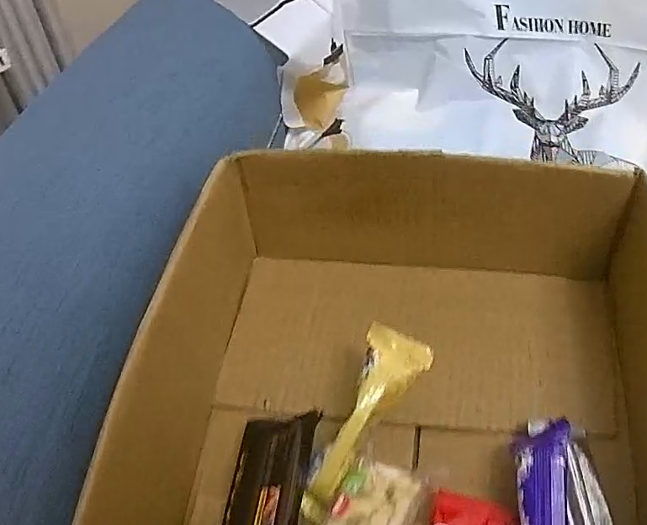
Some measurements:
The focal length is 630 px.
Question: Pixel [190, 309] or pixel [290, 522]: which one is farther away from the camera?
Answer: Pixel [190, 309]

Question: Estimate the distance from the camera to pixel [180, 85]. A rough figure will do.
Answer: 482 mm

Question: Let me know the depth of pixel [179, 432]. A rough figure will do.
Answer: 347 mm

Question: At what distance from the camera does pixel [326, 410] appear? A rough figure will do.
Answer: 383 mm

